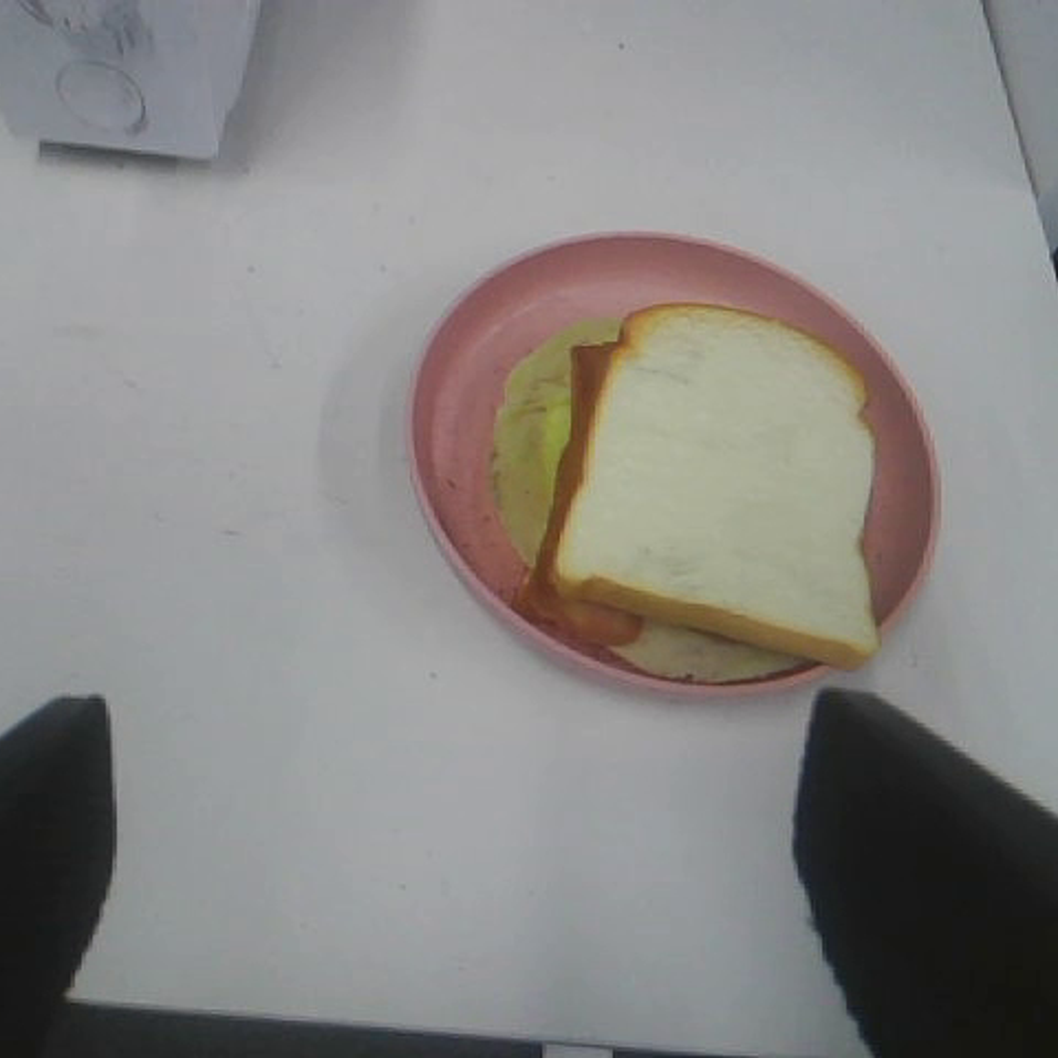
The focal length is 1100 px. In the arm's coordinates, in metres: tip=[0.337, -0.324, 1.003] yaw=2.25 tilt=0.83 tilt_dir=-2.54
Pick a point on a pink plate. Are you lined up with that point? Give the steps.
Pink plate: pixel (459, 422)
Spot straight below the gripper: (371, 947)
Error right in the image: about 0.030 m
Error up in the image: about 0.198 m
Image right, in the arm's axes = (cos(yaw), sin(yaw)) = (cos(2.25), sin(2.25)) = (-0.628, 0.778)
Image up, in the arm's axes = (-sin(yaw), cos(yaw)) = (-0.778, -0.628)
Move = error right * image right + error up * image up = 0.030 * (-0.628, 0.778) + 0.198 * (-0.778, -0.628) = (-0.173, -0.101) m
New position = tip + move = (0.337, -0.324) + (-0.173, -0.101) = (0.164, -0.425) m
Distance to move = sqrt((-0.173)^2 + (-0.101)^2) = 0.200 m
Lined up (within 0.02 m)? 0.200 >= 0.02, so no
